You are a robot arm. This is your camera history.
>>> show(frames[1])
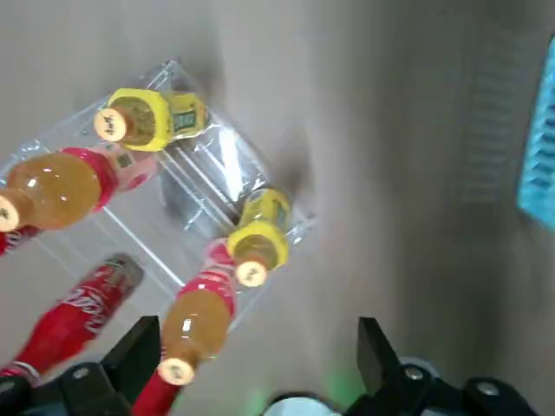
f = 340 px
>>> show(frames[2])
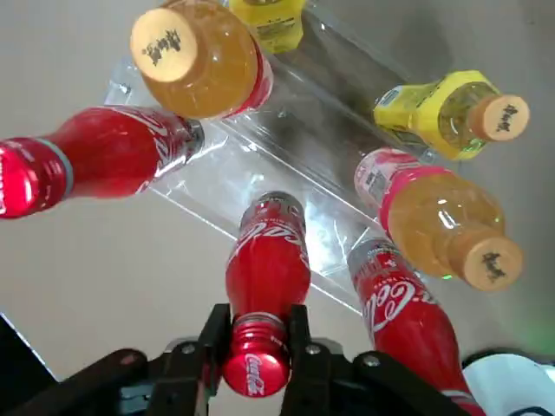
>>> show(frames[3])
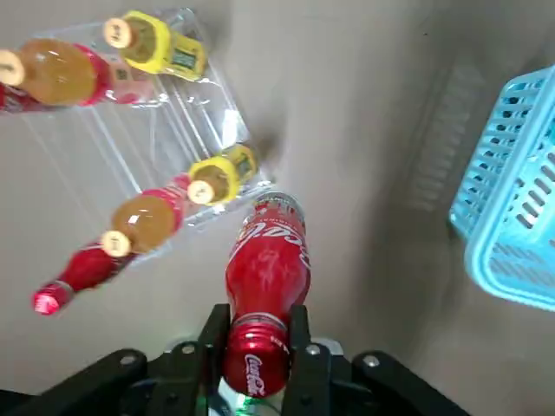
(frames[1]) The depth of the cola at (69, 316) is 30 cm.
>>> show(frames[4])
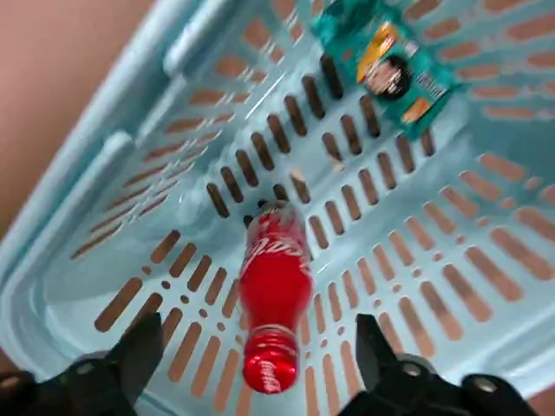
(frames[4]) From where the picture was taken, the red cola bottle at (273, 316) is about 18 cm away.
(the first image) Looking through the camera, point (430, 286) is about 57 cm away.
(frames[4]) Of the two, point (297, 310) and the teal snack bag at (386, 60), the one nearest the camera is point (297, 310).
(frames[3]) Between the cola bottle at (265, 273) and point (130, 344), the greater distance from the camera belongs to point (130, 344).
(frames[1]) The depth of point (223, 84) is 48 cm.
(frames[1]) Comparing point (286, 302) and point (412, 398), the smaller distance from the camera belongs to point (412, 398).
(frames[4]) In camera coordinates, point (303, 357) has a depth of 29 cm.
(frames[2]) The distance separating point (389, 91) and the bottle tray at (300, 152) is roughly 13 cm.
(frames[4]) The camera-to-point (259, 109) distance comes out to 30 cm.
